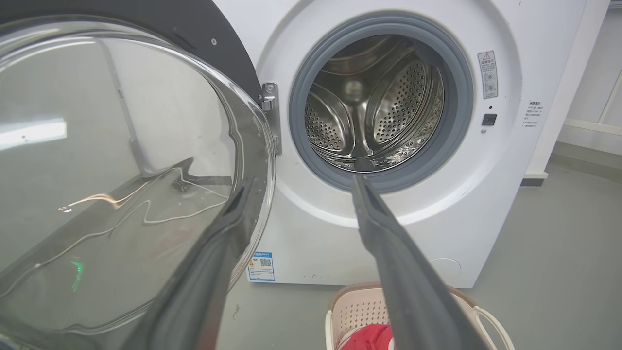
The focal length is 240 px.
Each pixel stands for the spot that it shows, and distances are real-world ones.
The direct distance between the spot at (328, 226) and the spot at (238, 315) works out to 34.0cm.
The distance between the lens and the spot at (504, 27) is 36.2cm.
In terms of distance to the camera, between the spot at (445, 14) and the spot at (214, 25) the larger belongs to the spot at (445, 14).
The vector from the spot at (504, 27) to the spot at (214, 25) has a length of 43.5cm.
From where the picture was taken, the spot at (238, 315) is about 61.1cm away.
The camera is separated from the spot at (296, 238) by 57.7cm.
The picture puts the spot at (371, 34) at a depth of 39.3cm.
